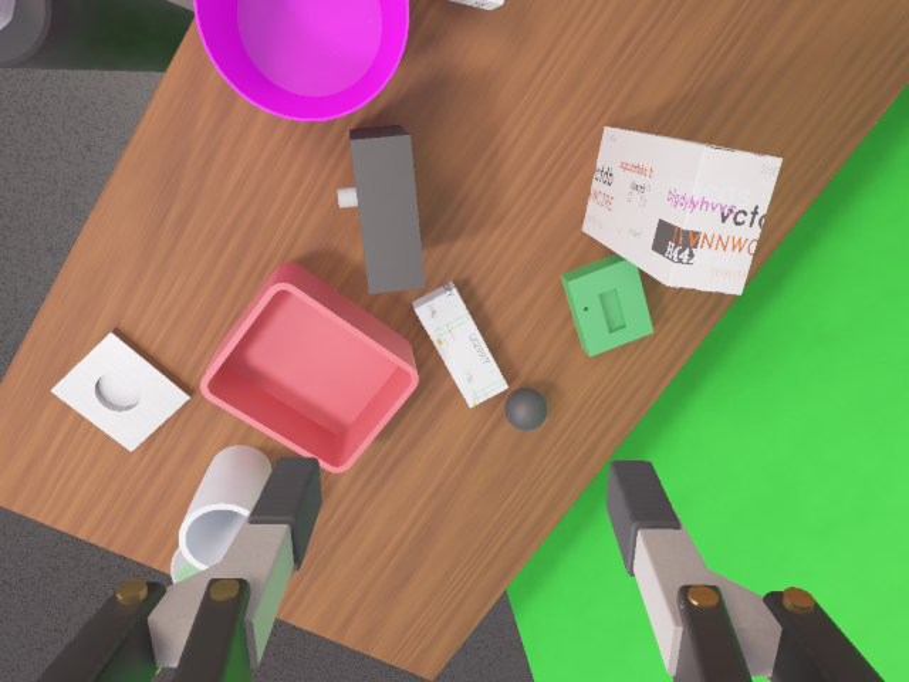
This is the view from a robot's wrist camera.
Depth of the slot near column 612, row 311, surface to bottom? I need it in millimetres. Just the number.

7

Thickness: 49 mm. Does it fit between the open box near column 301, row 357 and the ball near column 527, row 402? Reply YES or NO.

YES

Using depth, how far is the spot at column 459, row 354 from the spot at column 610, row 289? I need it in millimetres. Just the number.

142

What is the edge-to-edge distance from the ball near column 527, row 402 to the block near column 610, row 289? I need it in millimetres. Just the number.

55

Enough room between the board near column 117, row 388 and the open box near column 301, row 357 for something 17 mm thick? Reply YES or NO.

YES

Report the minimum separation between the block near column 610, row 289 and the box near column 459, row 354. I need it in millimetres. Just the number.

77

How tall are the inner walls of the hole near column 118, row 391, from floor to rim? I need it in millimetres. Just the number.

11

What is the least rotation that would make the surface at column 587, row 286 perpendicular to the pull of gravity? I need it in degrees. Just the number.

0

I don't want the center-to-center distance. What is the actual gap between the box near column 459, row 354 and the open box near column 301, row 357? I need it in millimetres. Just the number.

20

